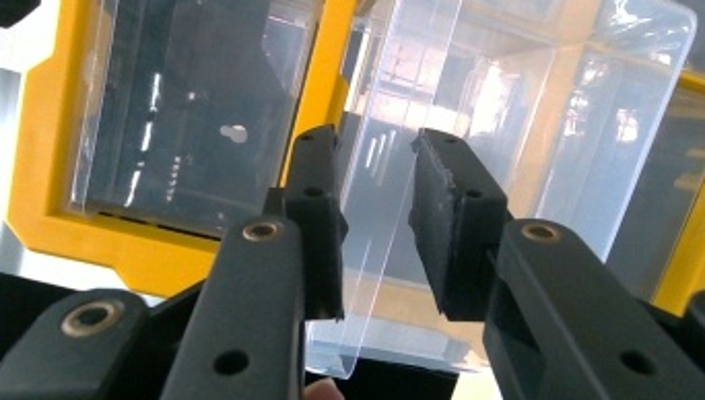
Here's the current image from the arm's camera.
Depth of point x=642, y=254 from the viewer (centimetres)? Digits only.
21.0
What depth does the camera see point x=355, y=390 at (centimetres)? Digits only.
123.5
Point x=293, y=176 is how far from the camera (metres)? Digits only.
0.095
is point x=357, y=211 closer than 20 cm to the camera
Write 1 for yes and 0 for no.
1
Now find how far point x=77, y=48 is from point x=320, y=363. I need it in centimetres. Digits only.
14.1
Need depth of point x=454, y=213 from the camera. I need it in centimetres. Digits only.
8.7
